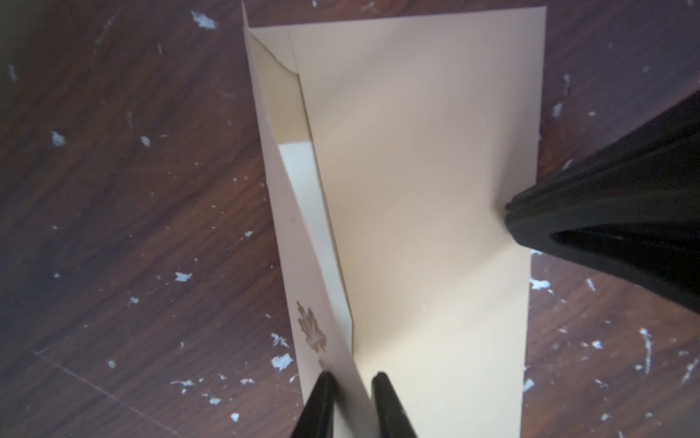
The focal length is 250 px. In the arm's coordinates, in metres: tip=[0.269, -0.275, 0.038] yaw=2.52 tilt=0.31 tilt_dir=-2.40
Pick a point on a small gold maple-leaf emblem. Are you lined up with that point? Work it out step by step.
Small gold maple-leaf emblem: pixel (307, 321)
Spot straight below the gripper: (350, 364)
Gap right in the image ≈ -0.017 m
Gap up in the image ≈ 0.011 m
Image right, in the arm's axes = (cos(yaw), sin(yaw)) = (cos(2.52), sin(2.52)) = (-0.813, 0.582)
Image up, in the arm's axes = (-sin(yaw), cos(yaw)) = (-0.582, -0.813)
Move = gap right * image right + gap up * image up = -0.017 * (-0.813, 0.582) + 0.011 * (-0.582, -0.813) = (0.007, -0.019) m
New position = tip + move = (0.269, -0.275) + (0.007, -0.019) = (0.276, -0.294) m
Distance to move = sqrt(0.007^2 + (-0.019)^2) = 0.02025 m
Lined up (within 0.02 m)? 0.02025 >= 0.02, so no
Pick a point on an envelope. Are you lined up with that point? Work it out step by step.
Envelope: pixel (397, 107)
Spot straight below the gripper: (350, 364)
Gap right in the image ≈ 0.019 m
Gap up in the image ≈ 0.091 m
Image right, in the arm's axes = (cos(yaw), sin(yaw)) = (cos(2.52), sin(2.52)) = (-0.813, 0.582)
Image up, in the arm's axes = (-sin(yaw), cos(yaw)) = (-0.582, -0.813)
Move = gap right * image right + gap up * image up = 0.019 * (-0.813, 0.582) + 0.091 * (-0.582, -0.813) = (-0.068, -0.063) m
New position = tip + move = (0.269, -0.275) + (-0.068, -0.063) = (0.201, -0.338) m
Distance to move = sqrt((-0.068)^2 + (-0.063)^2) = 0.093 m
Lined up (within 0.02 m)? 0.093 >= 0.02, so no
